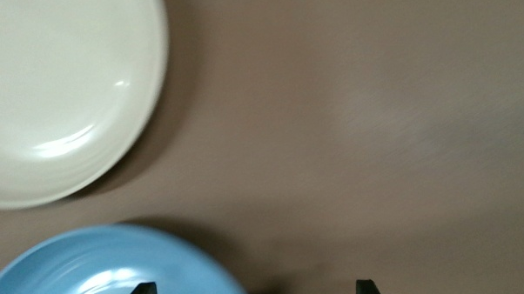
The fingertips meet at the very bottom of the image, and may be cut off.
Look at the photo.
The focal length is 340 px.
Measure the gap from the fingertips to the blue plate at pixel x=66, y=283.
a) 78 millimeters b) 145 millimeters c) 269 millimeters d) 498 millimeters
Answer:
b)
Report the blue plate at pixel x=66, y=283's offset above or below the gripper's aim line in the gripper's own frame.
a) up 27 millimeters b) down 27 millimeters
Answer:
b)
